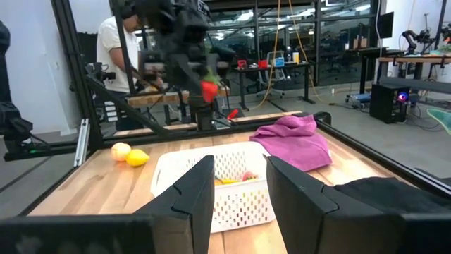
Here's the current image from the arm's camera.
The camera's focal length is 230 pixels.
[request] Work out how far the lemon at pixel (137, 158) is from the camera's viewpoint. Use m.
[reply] Approx. 0.589 meters.
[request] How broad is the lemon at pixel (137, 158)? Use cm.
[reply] Approx. 4.6 centimeters.
